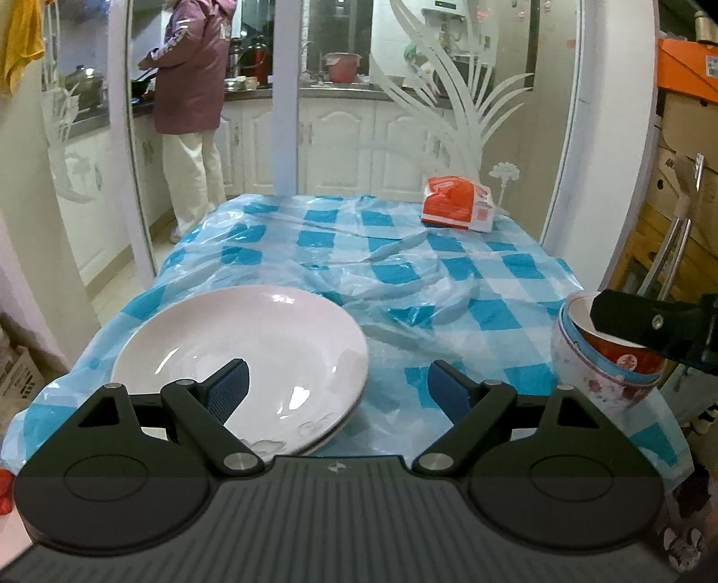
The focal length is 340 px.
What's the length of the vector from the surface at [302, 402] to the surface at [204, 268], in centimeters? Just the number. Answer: 20.4
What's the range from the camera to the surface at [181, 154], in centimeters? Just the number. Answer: 124.3
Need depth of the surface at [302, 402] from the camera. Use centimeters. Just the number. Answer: 19.9
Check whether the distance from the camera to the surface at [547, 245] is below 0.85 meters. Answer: yep
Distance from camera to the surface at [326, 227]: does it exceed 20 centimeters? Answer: yep
